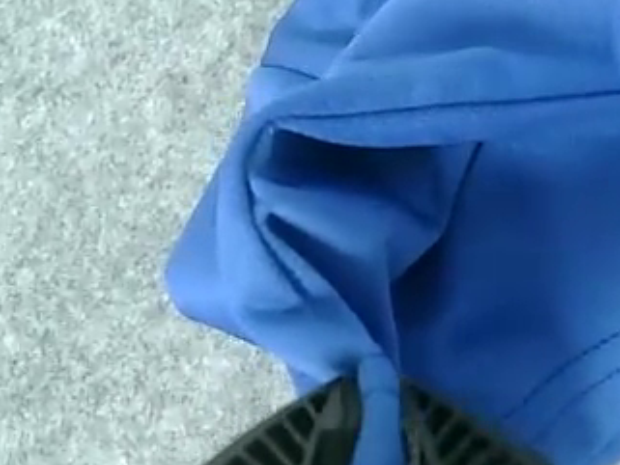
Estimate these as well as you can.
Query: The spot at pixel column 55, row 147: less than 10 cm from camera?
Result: No.
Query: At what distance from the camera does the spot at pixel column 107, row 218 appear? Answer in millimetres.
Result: The depth is 277 mm.
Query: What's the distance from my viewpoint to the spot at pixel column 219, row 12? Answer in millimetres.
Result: The spot at pixel column 219, row 12 sits about 260 mm away.
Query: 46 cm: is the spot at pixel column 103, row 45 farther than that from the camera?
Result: No.
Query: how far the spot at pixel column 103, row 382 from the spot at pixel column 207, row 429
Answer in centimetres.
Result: Around 3.9 cm.
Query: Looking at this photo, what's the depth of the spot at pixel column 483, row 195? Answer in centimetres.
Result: The spot at pixel column 483, row 195 sits about 19.5 cm away.
